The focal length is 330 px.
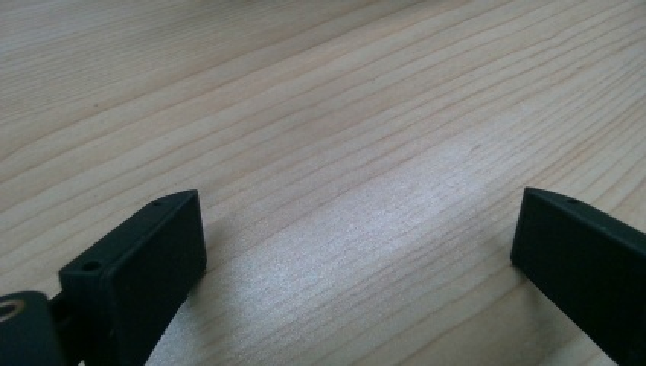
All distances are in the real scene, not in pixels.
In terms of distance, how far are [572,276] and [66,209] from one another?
0.181 metres

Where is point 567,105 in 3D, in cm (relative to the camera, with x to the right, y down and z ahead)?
(12.1, -3.8, 16.3)

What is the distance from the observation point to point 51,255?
0.132m

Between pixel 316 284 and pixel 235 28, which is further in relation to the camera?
pixel 235 28

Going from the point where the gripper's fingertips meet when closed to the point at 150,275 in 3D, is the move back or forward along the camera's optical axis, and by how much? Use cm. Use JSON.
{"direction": "back", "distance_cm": 4.5}

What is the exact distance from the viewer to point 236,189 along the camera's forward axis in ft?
0.471

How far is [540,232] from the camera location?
3.45 inches

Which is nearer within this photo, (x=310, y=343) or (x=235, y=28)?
(x=310, y=343)

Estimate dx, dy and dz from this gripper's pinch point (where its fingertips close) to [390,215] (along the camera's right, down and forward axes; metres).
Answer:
(0.018, 0.006, 0.024)

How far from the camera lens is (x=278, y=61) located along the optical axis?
17.8 centimetres

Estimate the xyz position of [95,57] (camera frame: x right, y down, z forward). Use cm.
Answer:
(-12.7, -7.0, 18.2)

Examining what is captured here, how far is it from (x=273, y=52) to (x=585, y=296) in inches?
6.65

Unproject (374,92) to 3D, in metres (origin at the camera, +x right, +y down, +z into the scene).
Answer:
(0.026, -0.046, 0.168)

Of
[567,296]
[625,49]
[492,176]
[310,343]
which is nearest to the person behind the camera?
[567,296]

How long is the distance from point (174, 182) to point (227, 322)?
2.57 inches

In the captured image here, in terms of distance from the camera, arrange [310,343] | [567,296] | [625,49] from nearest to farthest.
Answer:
[567,296], [310,343], [625,49]

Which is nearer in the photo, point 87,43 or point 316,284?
point 316,284

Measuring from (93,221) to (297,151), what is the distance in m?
0.091

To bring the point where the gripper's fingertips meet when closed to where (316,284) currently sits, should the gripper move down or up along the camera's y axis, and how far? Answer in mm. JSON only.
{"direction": "down", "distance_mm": 31}

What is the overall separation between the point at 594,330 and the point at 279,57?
0.170m

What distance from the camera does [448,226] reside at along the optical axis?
0.443ft

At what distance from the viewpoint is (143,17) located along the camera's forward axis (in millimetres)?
197

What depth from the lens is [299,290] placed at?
0.407 feet

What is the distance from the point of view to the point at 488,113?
6.33 inches

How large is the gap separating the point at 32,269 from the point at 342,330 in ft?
0.404

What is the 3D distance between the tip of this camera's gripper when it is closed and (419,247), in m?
0.038

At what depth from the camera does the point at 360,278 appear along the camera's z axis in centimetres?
12.6
